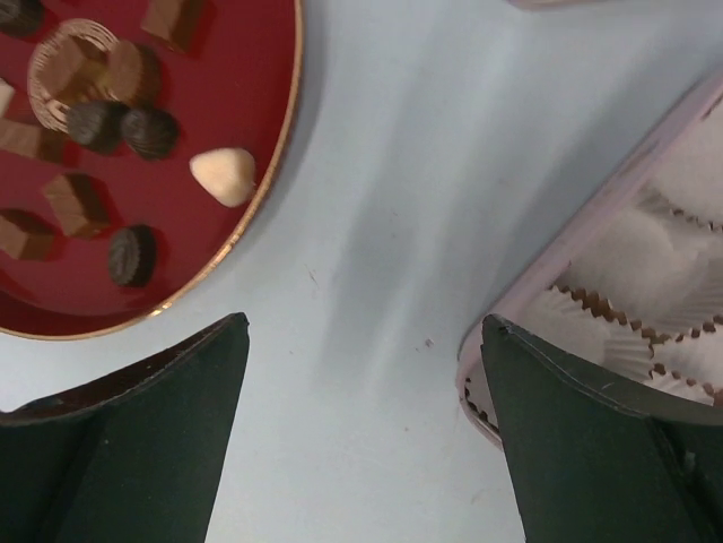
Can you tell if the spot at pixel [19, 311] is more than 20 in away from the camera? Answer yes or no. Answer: No
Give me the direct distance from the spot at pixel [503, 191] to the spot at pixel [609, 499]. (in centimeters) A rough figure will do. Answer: roughly 17 cm
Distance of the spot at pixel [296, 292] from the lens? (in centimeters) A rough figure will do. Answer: It's about 24 cm away.
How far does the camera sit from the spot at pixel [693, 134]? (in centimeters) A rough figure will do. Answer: 18 cm, roughly.
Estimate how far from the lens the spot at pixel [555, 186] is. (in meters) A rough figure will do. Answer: About 0.21 m from the camera.
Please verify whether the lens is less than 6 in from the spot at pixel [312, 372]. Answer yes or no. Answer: No
